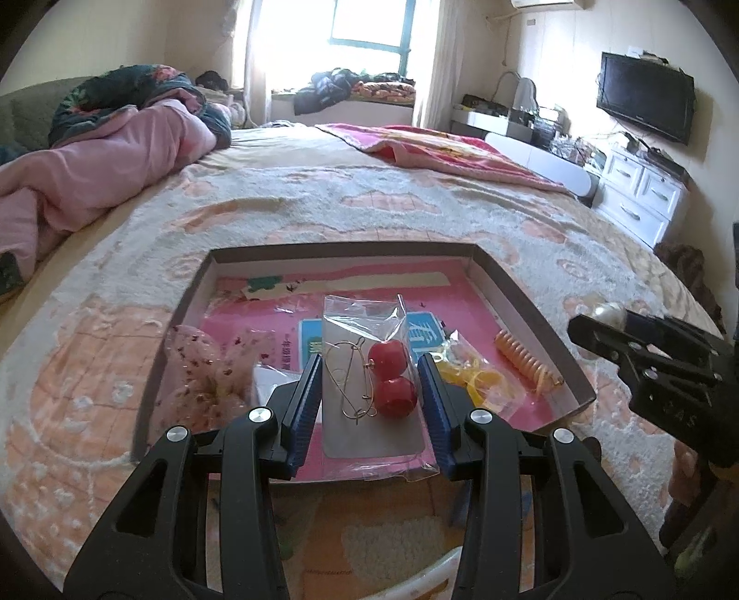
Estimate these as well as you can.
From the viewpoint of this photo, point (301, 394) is 0.1 metres away.
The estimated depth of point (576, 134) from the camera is 1.5 metres.
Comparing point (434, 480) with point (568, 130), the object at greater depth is point (568, 130).
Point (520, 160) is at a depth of 1.7 metres.
